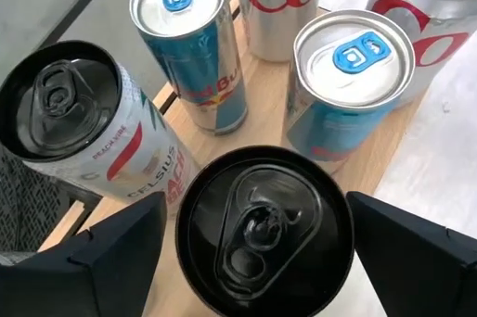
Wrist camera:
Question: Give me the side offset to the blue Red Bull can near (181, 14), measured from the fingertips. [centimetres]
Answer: 3.4 cm to the left.

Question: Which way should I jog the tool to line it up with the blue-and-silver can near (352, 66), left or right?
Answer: Right.

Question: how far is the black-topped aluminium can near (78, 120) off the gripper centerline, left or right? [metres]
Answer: 0.068 m to the left.

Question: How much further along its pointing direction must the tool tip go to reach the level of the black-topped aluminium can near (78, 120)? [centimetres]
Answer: 1.5 cm.

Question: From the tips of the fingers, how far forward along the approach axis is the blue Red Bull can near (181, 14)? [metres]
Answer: 0.070 m.

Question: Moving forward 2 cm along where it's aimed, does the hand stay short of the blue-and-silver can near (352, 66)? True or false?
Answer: True.

